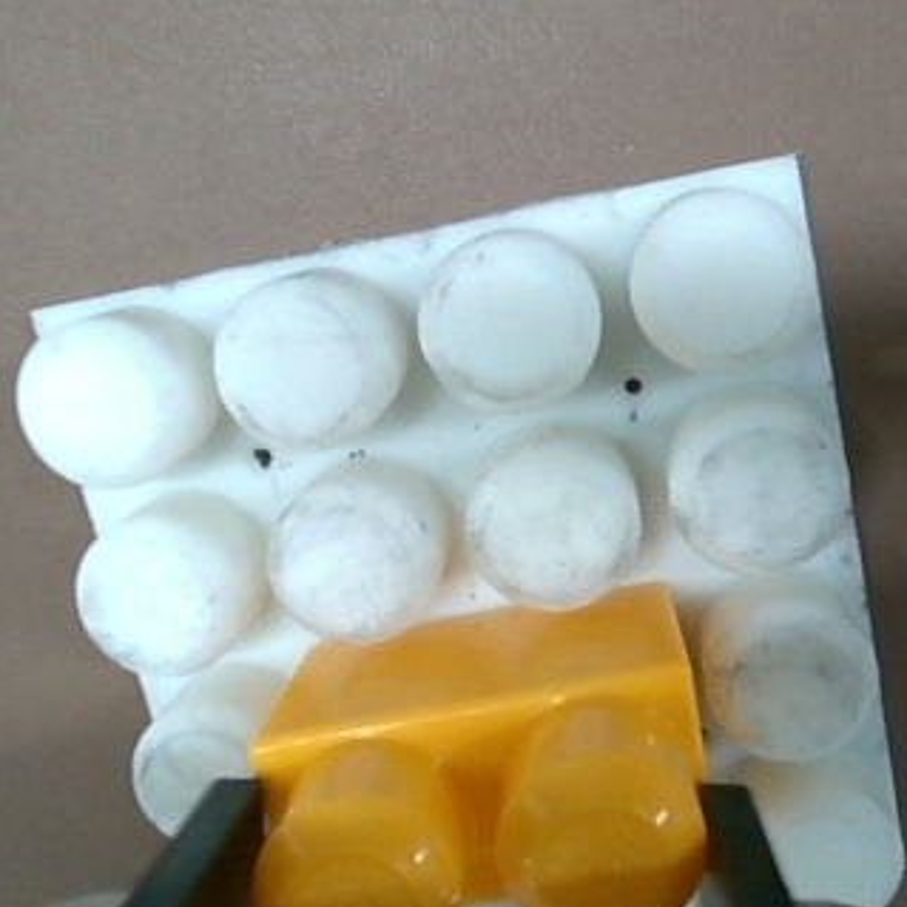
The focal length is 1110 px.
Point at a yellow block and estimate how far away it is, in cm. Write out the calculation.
Position in the image: (507, 752)
Opposite edges: (274, 827), (701, 749)
Apparent size = √((701 - 274)² + (827 - 749)²) = 434 px
Actual size ≈ 5.8 cm
Distance from the camera = focal length × actual size / apparent size = 1110 × 5.8 / 434 = 14.8 cm
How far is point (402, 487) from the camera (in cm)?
17.5
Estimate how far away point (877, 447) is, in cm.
18.5
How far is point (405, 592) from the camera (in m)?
0.173
